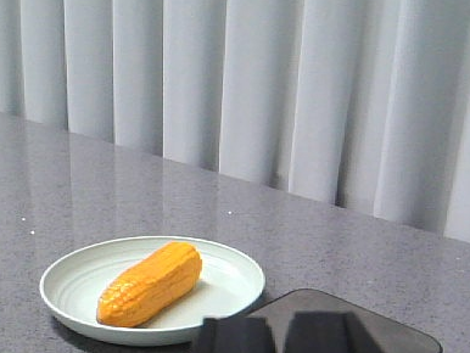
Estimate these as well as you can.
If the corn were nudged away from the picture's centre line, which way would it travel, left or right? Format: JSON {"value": "left"}
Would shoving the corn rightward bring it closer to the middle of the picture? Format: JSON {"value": "yes"}
